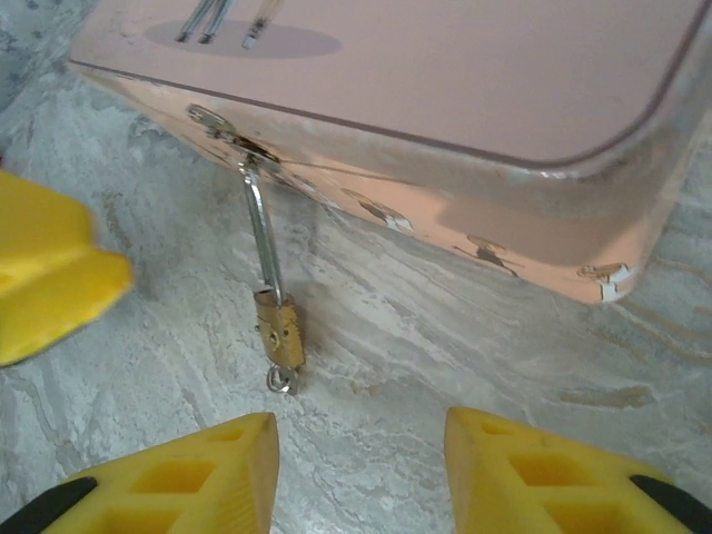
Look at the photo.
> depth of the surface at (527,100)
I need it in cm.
7.7 centimetres, roughly.
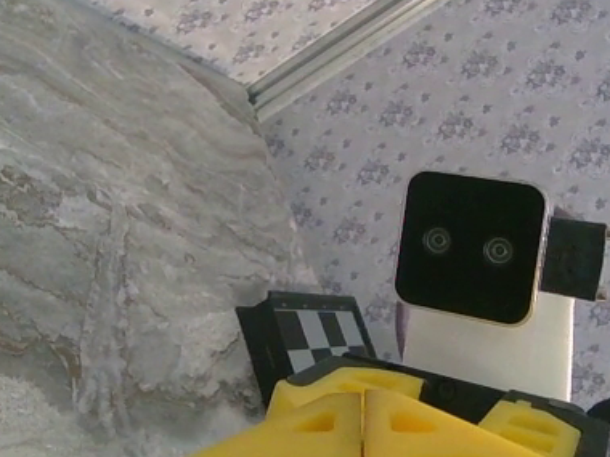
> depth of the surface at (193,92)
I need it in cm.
75.2 centimetres, roughly.
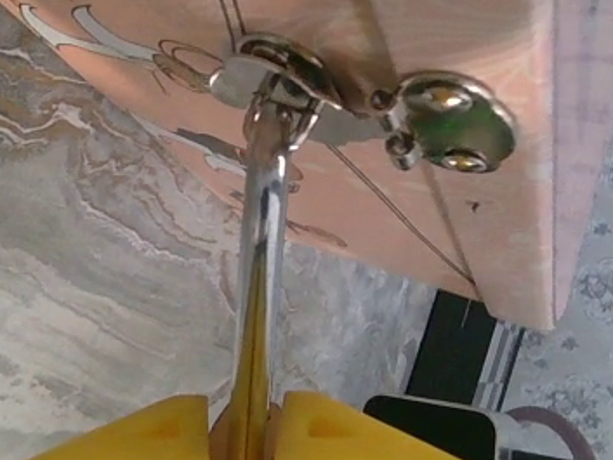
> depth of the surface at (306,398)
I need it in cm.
8.8 centimetres, roughly.
